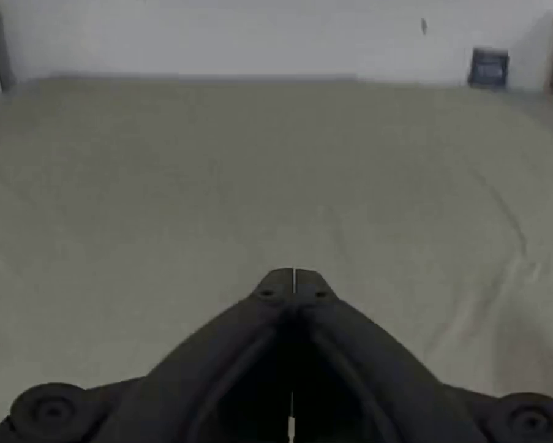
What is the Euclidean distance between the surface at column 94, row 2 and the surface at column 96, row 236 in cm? Around 95.3 centimeters.
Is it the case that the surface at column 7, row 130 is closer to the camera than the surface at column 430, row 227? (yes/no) No
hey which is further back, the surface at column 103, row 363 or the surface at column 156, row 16 That's the surface at column 156, row 16.
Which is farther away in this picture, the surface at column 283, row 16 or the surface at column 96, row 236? The surface at column 283, row 16 is farther.
